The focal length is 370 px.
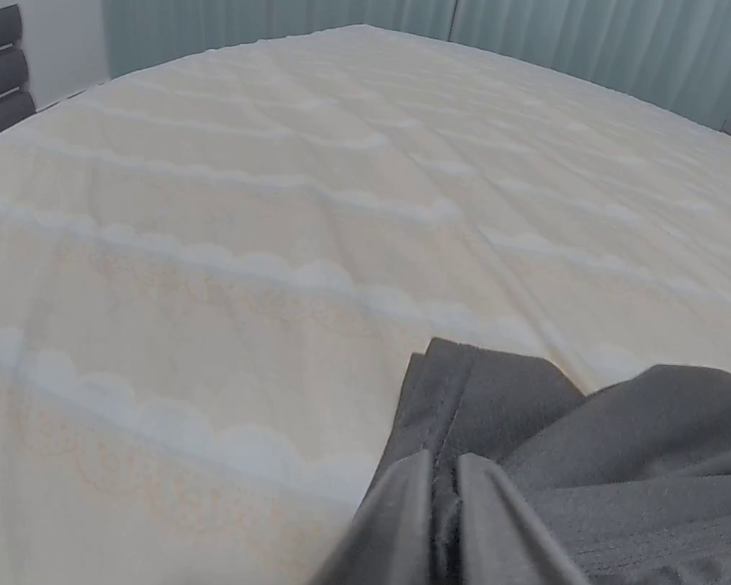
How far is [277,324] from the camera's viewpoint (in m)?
0.145

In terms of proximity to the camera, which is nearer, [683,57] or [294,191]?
[294,191]

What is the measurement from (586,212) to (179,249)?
0.857 feet

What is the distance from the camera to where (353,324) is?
0.147 meters

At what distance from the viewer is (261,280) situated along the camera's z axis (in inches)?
6.36

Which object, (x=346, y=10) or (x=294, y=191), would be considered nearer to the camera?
(x=294, y=191)

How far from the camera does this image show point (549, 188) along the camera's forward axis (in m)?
0.259

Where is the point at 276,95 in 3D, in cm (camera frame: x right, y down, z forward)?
(-9.8, -20.1, 36.2)

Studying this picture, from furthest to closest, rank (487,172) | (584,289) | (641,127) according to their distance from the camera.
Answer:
(641,127), (487,172), (584,289)

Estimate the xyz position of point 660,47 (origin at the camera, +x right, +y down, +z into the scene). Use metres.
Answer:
(1.137, -0.990, 1.009)

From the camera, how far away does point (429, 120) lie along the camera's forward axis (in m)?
0.341

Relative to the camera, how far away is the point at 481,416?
4.21 inches

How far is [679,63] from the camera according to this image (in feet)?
3.348

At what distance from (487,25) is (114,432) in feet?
5.147

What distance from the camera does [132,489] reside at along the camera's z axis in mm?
95

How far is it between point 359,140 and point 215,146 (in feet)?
0.357

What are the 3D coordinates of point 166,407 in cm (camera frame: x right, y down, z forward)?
(-6.5, 3.7, 11.6)

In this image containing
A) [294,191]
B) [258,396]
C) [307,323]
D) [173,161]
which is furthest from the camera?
[173,161]

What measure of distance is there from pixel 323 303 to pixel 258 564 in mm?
96

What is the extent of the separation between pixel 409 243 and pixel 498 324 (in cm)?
6.3

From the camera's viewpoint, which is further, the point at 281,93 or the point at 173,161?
the point at 281,93

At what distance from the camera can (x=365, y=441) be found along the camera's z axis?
0.372 ft

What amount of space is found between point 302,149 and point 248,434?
213 millimetres
